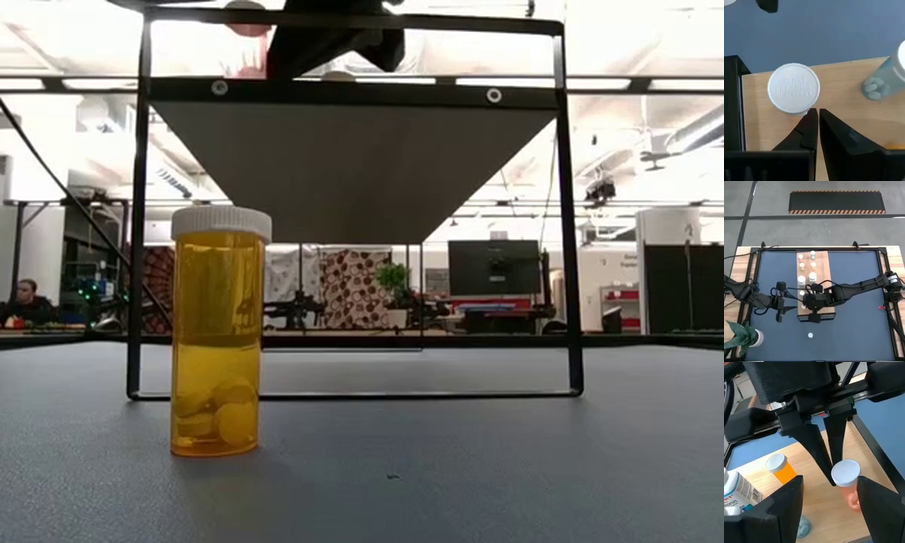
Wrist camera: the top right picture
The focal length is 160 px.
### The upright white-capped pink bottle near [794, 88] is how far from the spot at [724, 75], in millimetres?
about 61 mm

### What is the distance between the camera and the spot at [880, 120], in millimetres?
about 146 mm

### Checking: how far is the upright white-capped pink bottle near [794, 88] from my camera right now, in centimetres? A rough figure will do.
about 8 cm

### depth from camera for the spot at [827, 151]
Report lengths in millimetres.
about 85 mm

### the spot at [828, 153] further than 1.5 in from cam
yes

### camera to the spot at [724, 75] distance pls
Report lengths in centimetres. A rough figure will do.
about 11 cm

